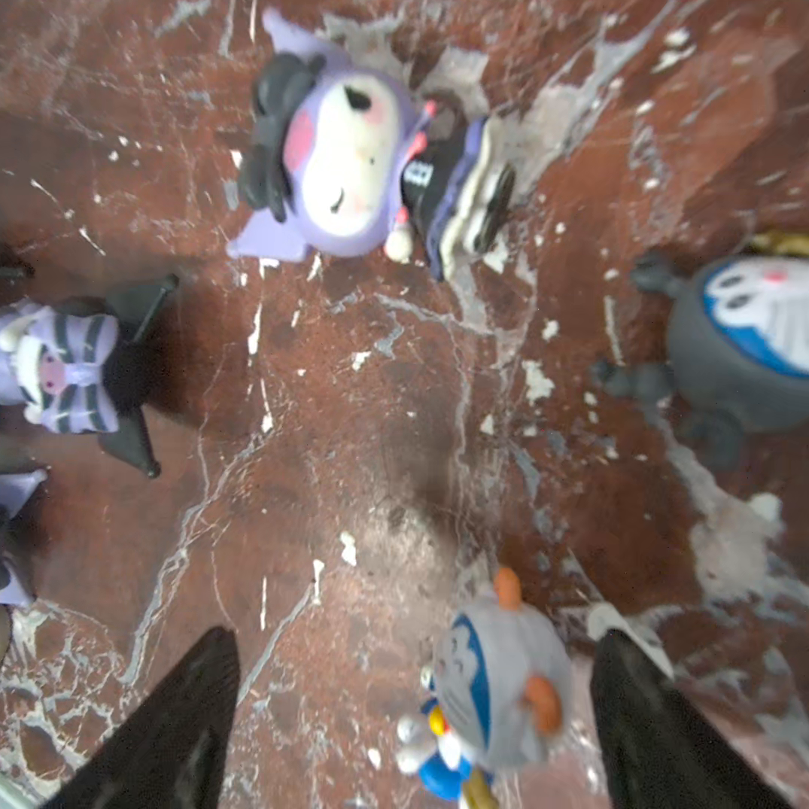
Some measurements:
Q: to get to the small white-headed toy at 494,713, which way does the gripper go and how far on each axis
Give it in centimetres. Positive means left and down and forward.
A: [-1.7, +1.1, -0.4]
